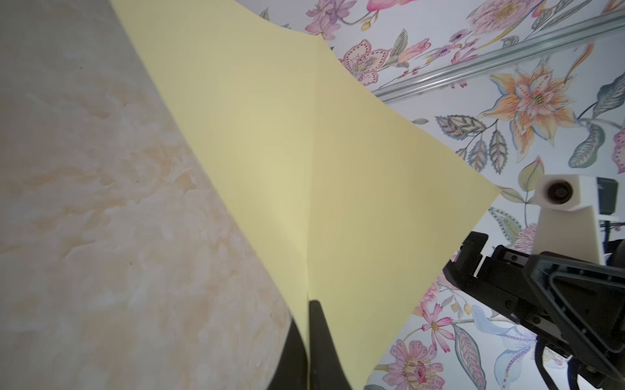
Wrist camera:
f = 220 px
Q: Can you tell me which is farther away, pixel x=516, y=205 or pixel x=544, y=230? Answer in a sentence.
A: Pixel x=516, y=205 is deeper.
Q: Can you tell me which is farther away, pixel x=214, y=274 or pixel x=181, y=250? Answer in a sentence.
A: Pixel x=214, y=274 is deeper.
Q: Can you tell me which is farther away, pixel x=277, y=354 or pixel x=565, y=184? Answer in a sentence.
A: Pixel x=277, y=354 is deeper.
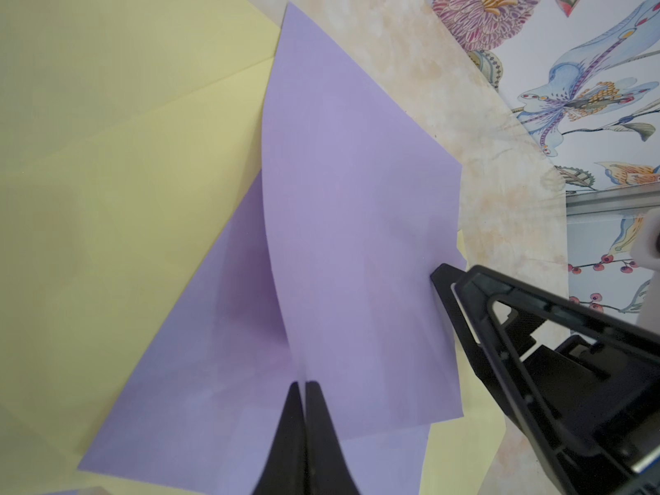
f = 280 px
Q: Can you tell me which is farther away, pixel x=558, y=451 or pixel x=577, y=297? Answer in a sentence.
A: Pixel x=577, y=297 is deeper.
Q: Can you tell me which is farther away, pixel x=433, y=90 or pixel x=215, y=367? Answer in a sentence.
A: Pixel x=433, y=90 is deeper.
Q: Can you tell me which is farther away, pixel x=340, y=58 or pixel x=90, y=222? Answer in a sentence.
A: Pixel x=340, y=58 is deeper.
